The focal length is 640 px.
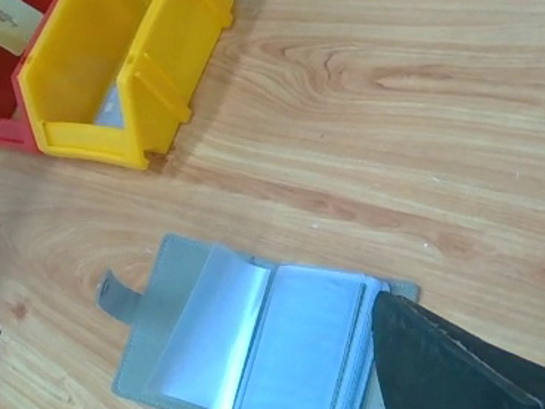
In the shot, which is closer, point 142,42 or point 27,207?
point 142,42

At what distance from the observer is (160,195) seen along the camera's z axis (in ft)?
1.532

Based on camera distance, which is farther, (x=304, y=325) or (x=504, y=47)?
(x=504, y=47)

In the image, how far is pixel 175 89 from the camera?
0.466 m

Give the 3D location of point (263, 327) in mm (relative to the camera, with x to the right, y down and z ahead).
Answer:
(-6, 69, 359)

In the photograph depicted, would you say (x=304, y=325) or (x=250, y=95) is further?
(x=250, y=95)

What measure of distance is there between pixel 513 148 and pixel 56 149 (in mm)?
329

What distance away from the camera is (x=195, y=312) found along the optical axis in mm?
346

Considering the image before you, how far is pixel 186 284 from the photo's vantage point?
0.372m

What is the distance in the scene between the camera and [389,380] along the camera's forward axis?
0.138 m

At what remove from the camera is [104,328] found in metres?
0.433

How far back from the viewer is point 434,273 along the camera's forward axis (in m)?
0.350

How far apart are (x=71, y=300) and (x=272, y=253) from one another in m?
0.166

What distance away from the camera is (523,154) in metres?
0.361

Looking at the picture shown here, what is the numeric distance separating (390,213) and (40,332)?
0.272 metres

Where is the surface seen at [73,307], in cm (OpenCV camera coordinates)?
(-14.9, 7.7, 45.6)

